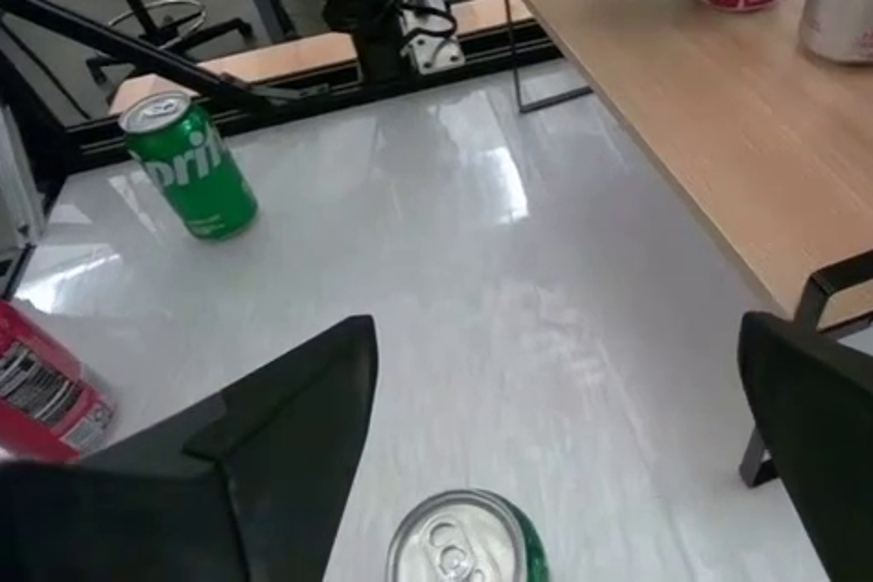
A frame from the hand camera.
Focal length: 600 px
[request] If motion from the green can at (181, 151)'s position to the silver can at (466, 538)'s position continued one more equal step, would it end up to the left or right of the silver can at (466, 538)?
[reply] right
[request] In 'the red can at (4, 382) is ___ the camera than the silver can at (466, 538)', which phrase, closer to or farther from, would make the sentence wrong?
[reply] closer to
[request] A vertical partition drawn in the image halfway between the silver can at (466, 538) and the green can at (181, 151) splits the picture in two. Which part holds the silver can at (466, 538): right or left?
[reply] right
[request] With only the camera's flash as light, would the green can at (181, 151) receive more flash light than the silver can at (466, 538)?
[reply] no
[request] If rows were numbered upward starting from the bottom edge, which of the green can at (181, 151) or the red can at (4, 382) would be in a lower-numbered row?
[reply] the red can
